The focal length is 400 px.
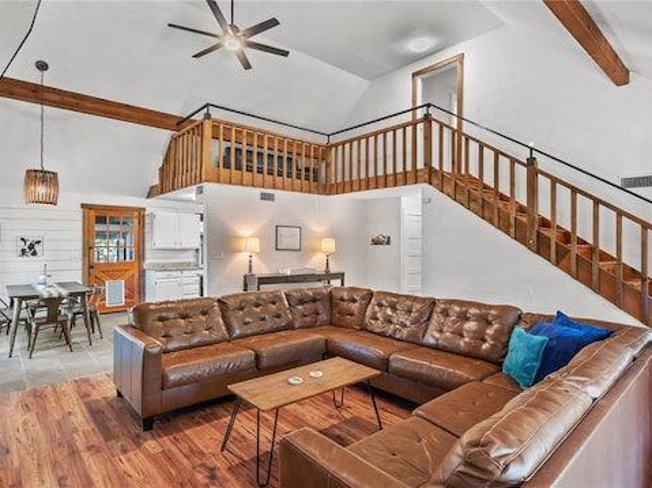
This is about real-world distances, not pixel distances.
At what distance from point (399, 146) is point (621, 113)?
3.21 meters

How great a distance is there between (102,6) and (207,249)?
3.29 m

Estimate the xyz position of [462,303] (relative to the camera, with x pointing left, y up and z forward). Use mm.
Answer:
(-1195, -527, 3527)

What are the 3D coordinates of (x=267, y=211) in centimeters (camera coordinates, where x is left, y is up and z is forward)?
(93, 52, 629)

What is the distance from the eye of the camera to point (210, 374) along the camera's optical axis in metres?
3.08

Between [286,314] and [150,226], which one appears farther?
[150,226]

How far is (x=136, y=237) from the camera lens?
25.3ft

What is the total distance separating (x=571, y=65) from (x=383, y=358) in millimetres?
4549

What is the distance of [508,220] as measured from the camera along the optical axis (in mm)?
4770

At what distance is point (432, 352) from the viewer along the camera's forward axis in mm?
3275

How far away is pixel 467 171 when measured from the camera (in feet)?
17.0

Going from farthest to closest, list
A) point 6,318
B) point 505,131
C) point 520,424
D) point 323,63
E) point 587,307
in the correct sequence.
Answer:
1. point 323,63
2. point 505,131
3. point 6,318
4. point 587,307
5. point 520,424

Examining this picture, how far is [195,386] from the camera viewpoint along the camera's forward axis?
305cm

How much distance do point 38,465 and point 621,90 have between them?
6.49 m

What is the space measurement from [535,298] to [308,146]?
4.18 m

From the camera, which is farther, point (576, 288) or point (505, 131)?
point (505, 131)

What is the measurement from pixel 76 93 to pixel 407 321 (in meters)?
5.52

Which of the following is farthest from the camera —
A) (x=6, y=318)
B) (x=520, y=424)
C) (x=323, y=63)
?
(x=323, y=63)

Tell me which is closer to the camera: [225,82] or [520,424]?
[520,424]

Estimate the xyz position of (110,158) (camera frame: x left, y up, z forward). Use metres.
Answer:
(3.59, 1.43, 6.61)

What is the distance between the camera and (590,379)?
156 centimetres

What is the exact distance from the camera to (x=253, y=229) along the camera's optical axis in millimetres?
6123

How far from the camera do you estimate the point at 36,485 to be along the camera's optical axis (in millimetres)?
2201
